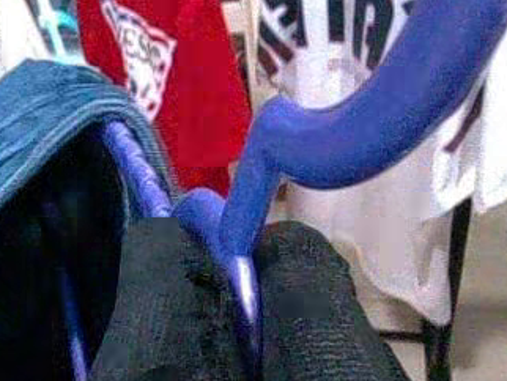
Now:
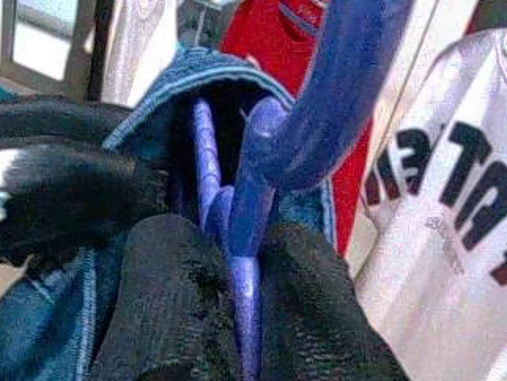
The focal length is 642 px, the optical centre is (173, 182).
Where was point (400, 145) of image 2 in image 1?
[272, 7]
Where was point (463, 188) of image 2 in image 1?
[345, 18]
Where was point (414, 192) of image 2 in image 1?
[304, 44]
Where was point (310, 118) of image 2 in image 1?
on the gripper
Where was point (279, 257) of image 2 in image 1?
on the gripper
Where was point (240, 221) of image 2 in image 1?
on the gripper
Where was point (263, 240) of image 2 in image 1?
on the gripper
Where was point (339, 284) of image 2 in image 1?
on the gripper
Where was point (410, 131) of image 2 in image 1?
out of view
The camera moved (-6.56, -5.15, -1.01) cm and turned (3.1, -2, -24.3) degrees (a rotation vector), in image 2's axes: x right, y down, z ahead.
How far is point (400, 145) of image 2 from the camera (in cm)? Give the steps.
Same point in image 1: (272, 7)
Lens distortion: small
Without the rotation = (272, 7) rotated by (-3.1, 2, 24.3) degrees = (349, 102)
Disparity in x = 349 - 400 = -51 px
Pixels from centre = 349 - 173 = 176 px
Depth = (focal length * move right - pixels from centre * move ahead) / disparity = (642 * (-6.56) - 176 * (-1.01)) / (-51) = (-4211.52 - (-177.76)) / (-51) = -4033.76 / (-51) = 79.1 cm
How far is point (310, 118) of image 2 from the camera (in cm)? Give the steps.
Same point in image 1: it moves with the camera, so can't triangulate
Depth by eye: about 5.8 cm
